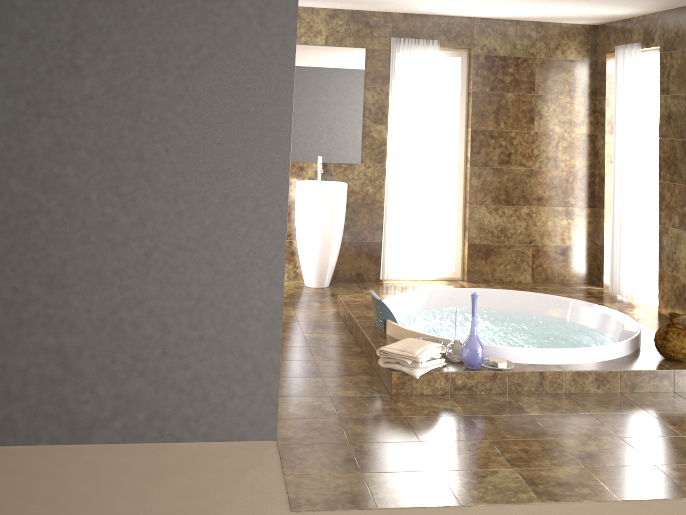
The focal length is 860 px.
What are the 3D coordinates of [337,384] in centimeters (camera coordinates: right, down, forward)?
(-3, 68, 522)

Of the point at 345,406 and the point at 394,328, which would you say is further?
the point at 394,328

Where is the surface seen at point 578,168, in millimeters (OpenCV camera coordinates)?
(2281, -837, 8414)

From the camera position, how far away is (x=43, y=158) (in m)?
3.99

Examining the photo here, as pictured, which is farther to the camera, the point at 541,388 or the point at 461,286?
the point at 461,286

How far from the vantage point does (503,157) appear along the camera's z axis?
8.28 metres

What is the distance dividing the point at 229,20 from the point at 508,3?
366 centimetres

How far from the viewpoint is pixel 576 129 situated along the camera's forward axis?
27.4 feet

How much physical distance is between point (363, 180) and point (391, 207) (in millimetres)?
359

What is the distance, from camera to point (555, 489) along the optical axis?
13.0 ft

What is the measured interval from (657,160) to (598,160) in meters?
0.55

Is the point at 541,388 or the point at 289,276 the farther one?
the point at 289,276

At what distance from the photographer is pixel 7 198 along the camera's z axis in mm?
3992

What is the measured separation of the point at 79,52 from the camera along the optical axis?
393 centimetres

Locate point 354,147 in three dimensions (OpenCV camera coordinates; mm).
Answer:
(105, -994, 8040)

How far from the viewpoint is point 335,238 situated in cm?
776

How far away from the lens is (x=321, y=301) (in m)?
7.35

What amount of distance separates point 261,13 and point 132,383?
1786 millimetres

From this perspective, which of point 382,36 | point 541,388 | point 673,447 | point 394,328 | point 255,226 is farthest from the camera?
point 382,36

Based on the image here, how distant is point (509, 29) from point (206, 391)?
5198 millimetres

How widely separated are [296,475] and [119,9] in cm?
219

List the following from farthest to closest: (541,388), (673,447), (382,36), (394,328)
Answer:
(382,36), (394,328), (541,388), (673,447)

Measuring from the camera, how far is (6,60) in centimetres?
388
